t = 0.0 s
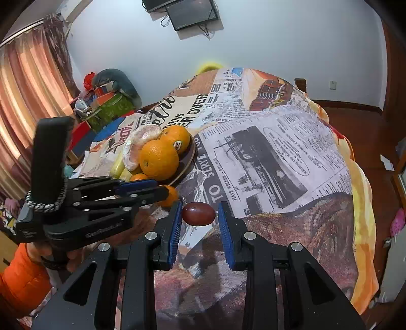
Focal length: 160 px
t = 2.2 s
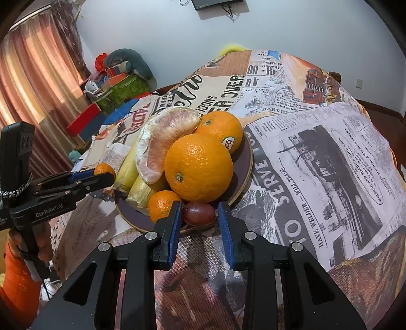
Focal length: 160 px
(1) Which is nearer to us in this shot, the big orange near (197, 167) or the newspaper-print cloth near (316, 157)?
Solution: The big orange.
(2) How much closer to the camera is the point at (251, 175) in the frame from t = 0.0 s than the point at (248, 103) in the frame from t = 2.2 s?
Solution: 7.3cm.
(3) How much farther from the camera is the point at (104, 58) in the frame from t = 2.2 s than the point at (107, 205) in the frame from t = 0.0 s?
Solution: 106.8cm.
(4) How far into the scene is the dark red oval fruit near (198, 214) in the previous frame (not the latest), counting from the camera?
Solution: 11.9cm.
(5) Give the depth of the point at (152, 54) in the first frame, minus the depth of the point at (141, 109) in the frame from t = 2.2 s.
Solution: 84.0cm.
